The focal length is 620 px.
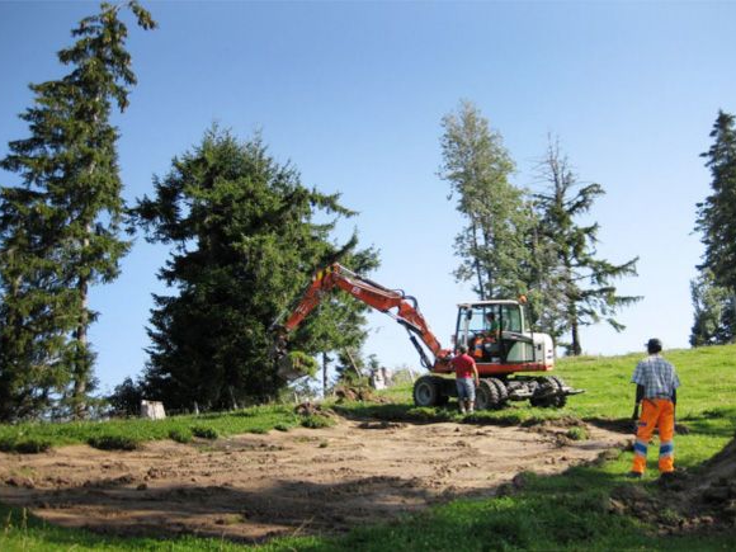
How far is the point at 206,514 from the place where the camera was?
8.30 metres

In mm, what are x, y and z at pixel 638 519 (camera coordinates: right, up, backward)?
(3198, -2876, -7267)

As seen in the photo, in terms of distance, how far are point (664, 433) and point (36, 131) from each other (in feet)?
81.3

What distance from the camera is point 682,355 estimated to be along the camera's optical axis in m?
29.2

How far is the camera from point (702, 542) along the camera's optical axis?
6611 mm

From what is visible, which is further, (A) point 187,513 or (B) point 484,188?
(B) point 484,188

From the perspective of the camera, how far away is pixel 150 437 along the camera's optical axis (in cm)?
1407

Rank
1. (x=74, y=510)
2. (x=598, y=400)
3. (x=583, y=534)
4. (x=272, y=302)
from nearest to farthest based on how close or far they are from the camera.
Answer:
(x=583, y=534), (x=74, y=510), (x=598, y=400), (x=272, y=302)

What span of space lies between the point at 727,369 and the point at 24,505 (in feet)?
80.4

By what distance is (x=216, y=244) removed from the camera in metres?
29.0

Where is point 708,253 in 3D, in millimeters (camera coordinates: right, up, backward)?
(30239, 2022, -54514)

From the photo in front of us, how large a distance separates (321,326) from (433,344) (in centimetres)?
841

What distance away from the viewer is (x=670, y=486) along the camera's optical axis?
28.0ft

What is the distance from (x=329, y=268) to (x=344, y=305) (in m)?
8.81

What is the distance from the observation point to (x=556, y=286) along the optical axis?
39479mm

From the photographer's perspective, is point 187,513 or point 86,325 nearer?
point 187,513

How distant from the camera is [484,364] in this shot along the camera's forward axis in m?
20.5

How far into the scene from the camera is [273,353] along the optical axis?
20176 mm

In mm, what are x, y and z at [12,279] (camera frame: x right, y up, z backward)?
(-12697, -138, -22438)

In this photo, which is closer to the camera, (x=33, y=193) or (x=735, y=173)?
(x=33, y=193)

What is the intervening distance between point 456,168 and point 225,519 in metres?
34.5

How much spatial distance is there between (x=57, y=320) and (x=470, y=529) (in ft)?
67.4

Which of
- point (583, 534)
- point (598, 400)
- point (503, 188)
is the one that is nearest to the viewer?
point (583, 534)
